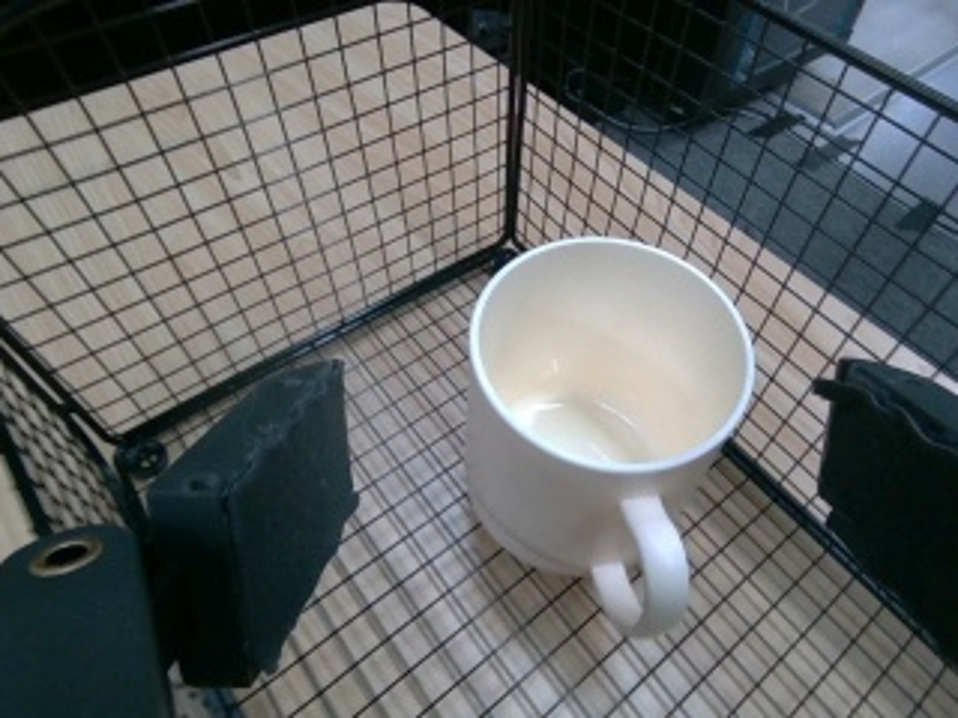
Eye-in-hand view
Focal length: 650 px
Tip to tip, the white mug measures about 11.0 cm.
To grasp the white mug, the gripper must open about 6.4 cm.
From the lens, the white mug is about 23.7 cm away.
